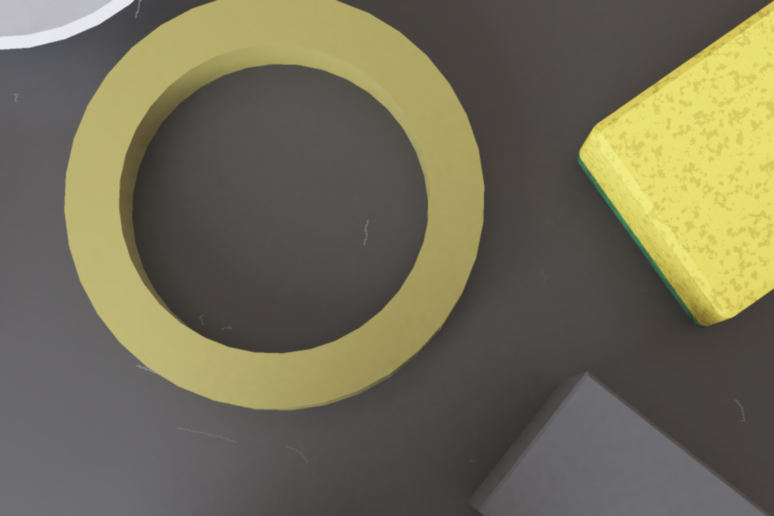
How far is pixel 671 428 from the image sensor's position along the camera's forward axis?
0.489 metres

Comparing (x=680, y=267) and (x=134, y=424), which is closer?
(x=680, y=267)

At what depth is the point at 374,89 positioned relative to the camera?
1.594ft

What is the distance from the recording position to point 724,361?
490mm

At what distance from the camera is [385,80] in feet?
1.553

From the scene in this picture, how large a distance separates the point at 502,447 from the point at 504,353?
0.078 ft

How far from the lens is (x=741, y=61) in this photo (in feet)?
1.498

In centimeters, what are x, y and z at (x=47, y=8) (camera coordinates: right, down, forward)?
(-8.5, -6.3, 48.6)

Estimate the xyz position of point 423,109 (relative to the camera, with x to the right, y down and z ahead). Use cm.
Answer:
(0.9, -3.6, 47.2)

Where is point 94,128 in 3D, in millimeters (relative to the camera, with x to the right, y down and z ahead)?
(-72, -32, 472)

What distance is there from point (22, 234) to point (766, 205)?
187 mm

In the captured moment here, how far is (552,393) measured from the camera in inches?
19.18

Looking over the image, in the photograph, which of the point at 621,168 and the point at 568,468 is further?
the point at 621,168

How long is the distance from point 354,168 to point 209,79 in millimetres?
44

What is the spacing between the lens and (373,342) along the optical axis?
46.7cm

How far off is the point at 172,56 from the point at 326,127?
0.046 m

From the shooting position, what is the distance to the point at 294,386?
46.6cm

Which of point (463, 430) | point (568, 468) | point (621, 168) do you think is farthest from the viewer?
point (463, 430)

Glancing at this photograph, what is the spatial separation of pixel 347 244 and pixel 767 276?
4.25 inches

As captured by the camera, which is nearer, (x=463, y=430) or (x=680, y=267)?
(x=680, y=267)

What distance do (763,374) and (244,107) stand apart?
5.87 inches

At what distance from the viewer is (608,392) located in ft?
1.397

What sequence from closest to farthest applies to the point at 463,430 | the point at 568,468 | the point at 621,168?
the point at 568,468
the point at 621,168
the point at 463,430
